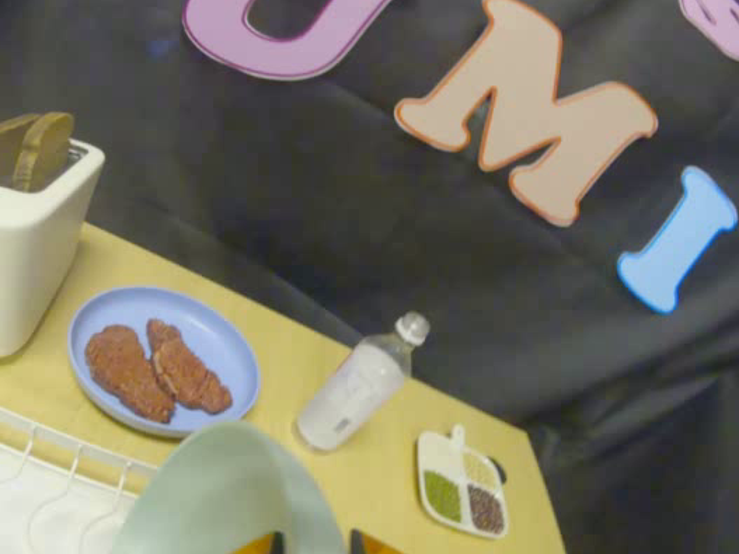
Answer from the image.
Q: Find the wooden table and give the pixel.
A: (384, 483)
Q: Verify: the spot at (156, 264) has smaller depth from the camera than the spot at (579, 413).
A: yes
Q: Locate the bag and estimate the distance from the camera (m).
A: not in frame
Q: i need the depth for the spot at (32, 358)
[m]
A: 0.341
